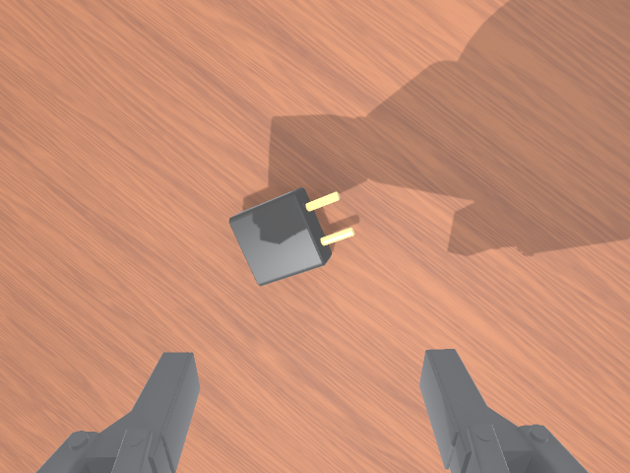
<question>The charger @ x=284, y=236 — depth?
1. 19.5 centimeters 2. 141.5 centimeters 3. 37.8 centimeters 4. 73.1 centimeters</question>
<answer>1</answer>
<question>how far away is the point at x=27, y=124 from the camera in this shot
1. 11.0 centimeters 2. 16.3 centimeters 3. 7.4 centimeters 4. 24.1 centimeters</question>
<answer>4</answer>
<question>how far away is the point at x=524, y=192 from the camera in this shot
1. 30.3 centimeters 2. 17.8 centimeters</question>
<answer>2</answer>
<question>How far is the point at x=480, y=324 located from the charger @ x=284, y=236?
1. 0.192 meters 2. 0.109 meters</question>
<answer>2</answer>
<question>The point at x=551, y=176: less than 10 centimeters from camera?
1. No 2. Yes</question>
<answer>1</answer>
